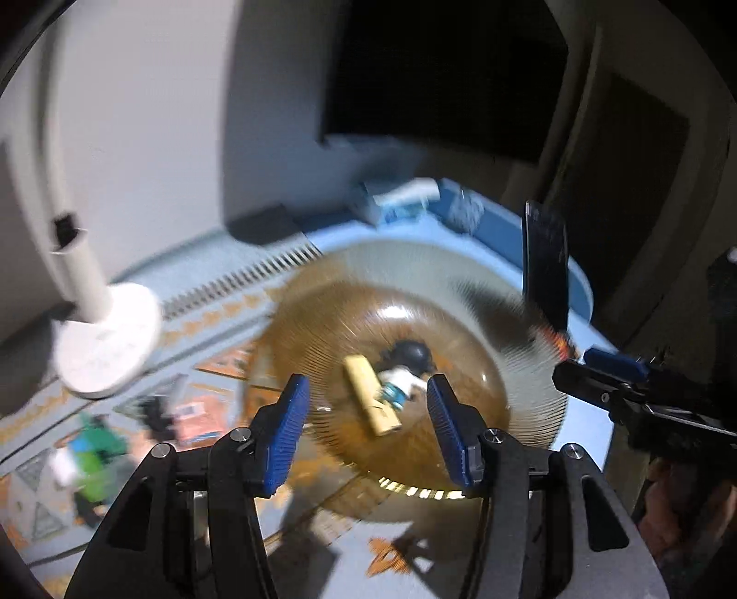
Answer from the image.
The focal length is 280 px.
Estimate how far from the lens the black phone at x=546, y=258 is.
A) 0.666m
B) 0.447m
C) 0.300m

C

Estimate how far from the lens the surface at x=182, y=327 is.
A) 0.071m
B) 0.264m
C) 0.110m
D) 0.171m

B

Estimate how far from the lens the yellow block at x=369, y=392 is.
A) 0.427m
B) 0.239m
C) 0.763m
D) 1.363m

B

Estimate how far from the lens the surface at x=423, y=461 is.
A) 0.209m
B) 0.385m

A

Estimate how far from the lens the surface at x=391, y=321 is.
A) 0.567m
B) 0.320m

B

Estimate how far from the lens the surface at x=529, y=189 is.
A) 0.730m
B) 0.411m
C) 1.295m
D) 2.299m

C

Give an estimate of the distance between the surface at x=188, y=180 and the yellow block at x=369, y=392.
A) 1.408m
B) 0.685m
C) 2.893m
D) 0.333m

D

